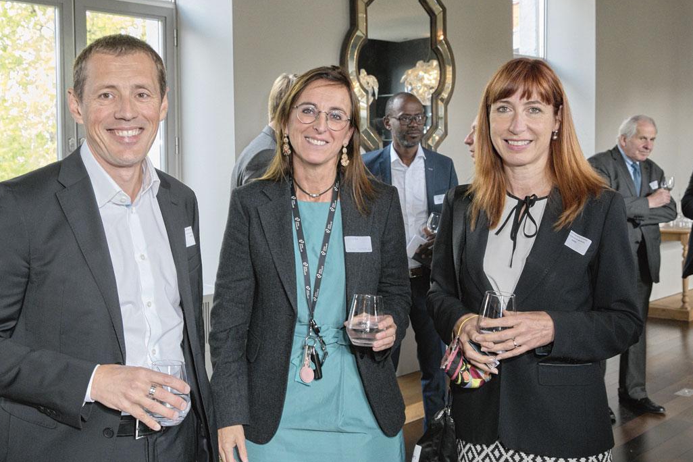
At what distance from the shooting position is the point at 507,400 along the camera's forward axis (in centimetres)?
198

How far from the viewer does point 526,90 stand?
2.00 m

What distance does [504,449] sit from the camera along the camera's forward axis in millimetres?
1975

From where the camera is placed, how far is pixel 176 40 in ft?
15.6

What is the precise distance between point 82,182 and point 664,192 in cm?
440

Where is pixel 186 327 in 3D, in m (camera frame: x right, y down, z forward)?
(-0.36, 0.22, 1.70)

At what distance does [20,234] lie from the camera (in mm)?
1437

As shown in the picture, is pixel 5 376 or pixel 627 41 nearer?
pixel 5 376

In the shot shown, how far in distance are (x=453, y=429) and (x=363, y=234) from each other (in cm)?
60

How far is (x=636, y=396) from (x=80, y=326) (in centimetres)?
457

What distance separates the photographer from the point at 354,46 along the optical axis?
17.3ft

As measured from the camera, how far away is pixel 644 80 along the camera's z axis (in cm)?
897

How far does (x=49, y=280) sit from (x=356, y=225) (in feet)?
2.80

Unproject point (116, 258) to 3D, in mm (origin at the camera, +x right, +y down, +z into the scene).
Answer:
(-485, 58, 1581)

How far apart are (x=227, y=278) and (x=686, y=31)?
9328 mm

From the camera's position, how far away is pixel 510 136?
202 cm

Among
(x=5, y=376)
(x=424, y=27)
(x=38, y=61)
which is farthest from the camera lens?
(x=424, y=27)

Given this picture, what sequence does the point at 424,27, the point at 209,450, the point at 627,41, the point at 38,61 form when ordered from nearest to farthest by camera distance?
the point at 209,450 → the point at 38,61 → the point at 424,27 → the point at 627,41

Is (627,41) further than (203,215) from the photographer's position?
Yes

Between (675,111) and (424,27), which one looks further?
(675,111)

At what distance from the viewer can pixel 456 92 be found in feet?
20.4

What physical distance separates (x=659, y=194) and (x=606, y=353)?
11.4 feet

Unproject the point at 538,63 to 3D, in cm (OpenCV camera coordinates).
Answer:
(51, -45, 203)
